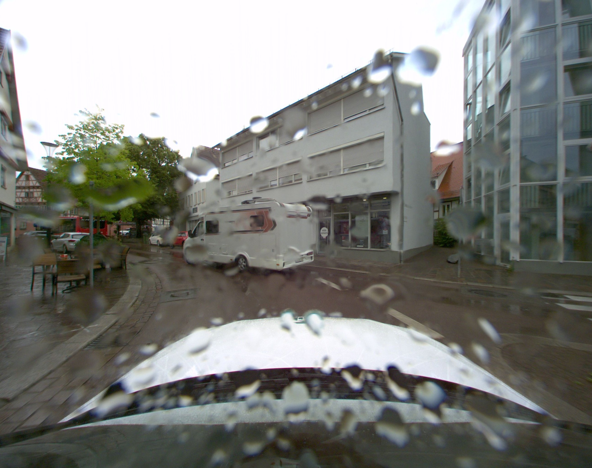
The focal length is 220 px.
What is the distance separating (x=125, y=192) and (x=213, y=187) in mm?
14623

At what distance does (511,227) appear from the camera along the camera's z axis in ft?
29.0

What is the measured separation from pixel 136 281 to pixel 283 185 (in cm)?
987

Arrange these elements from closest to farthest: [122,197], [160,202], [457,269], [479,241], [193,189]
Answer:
1. [457,269]
2. [122,197]
3. [479,241]
4. [160,202]
5. [193,189]

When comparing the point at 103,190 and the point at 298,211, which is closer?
the point at 298,211

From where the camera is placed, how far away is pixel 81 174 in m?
8.13

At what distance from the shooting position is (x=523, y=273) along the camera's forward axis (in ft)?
28.1

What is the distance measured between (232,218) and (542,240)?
49.1 ft

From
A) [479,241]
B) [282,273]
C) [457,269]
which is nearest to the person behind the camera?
[282,273]

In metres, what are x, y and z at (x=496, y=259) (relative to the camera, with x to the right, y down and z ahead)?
(8.82, 1.20, 9.94)

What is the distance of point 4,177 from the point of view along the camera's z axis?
13685 mm

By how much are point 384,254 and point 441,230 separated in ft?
34.1

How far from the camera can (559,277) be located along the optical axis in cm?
766

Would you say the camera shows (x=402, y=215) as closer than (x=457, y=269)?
No

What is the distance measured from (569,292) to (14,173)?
29.0 m

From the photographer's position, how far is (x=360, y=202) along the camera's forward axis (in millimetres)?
13311

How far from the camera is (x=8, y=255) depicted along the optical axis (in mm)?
11182

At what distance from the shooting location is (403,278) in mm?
7633

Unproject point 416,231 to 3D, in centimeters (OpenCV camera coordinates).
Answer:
(699, -8, 1329)

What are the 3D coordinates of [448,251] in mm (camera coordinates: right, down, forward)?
(10185, 1239, 15162)

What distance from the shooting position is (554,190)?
10.3m

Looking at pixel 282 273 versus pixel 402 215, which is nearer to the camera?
pixel 282 273

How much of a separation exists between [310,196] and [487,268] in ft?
29.2
